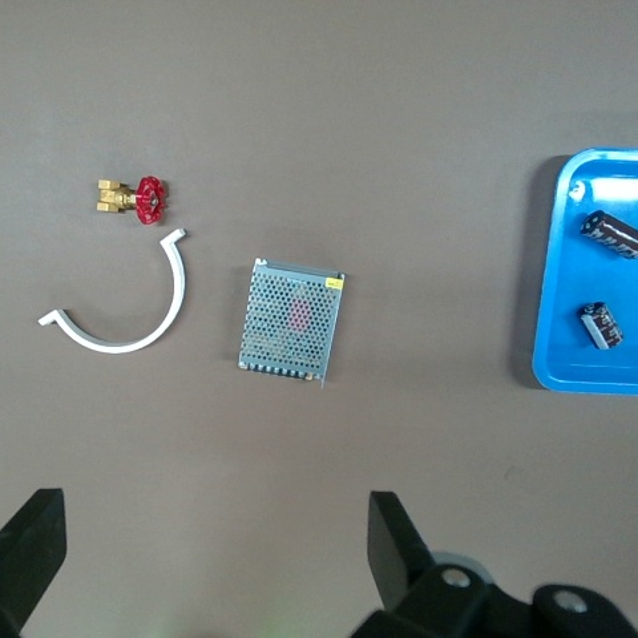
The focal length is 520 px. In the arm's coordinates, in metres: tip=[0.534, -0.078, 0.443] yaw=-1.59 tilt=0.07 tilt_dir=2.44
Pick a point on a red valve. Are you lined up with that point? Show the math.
Red valve: pixel (152, 189)
Spot straight below the gripper: (256, 327)
Offset right in the image ≈ -0.109 m
Offset up in the image ≈ 0.152 m
Image right, in the arm's axes = (cos(yaw), sin(yaw)) = (cos(-1.59), sin(-1.59)) = (-0.019, -1.000)
Image up, in the arm's axes = (-sin(yaw), cos(yaw)) = (1.000, -0.019)
Move = offset right × image right + offset up × image up = -0.109 × (-0.019, -1.000) + 0.152 × (1.000, -0.019) = (0.154, 0.106) m
Target = tip + move = (0.534, -0.078) + (0.154, 0.106) = (0.688, 0.028) m
Distance to move = √(0.154² + 0.106²) = 0.187 m
Lined up (within 0.02 m)? 0.187 ≥ 0.02, so no
